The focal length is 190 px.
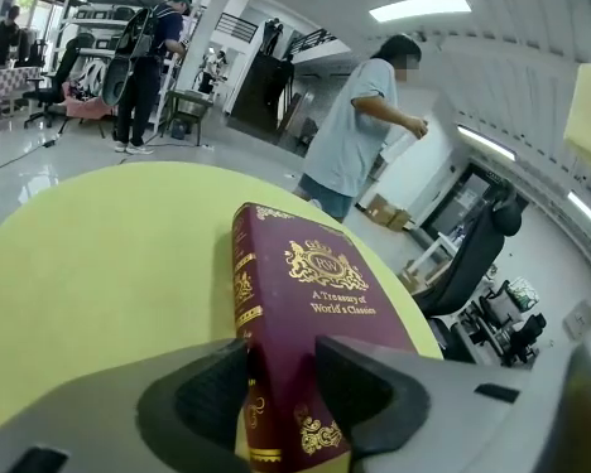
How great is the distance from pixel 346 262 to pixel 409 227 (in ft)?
18.116

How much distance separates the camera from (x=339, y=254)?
22.1 centimetres

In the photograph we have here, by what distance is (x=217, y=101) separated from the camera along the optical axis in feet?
14.556

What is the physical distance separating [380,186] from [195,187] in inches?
153.77

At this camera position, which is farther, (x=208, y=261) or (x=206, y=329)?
(x=208, y=261)

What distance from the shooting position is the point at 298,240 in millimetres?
198

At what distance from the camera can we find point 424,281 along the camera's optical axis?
2.616m

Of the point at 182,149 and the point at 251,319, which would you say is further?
the point at 182,149

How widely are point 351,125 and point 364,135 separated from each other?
0.262 ft

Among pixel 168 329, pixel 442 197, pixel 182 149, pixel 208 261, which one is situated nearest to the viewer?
pixel 168 329

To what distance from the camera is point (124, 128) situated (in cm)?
142.8

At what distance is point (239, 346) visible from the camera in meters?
0.086

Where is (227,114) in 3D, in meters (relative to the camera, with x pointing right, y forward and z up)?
(-1.677, 4.259, 3.183)

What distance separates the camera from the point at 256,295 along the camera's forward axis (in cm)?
12.4

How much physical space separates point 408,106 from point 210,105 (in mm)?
3524

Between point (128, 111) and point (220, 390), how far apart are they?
253.0cm

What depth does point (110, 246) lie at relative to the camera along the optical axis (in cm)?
12.1

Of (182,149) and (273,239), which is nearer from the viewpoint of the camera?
(273,239)

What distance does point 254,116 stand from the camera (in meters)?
4.616

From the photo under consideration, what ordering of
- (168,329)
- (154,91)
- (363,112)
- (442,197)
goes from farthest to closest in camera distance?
(442,197)
(154,91)
(363,112)
(168,329)

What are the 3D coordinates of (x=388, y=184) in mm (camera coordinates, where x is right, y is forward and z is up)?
(1868, 3611, 1047)

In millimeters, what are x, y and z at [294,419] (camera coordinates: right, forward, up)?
(2, 74, -94)

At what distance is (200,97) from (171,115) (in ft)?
1.842
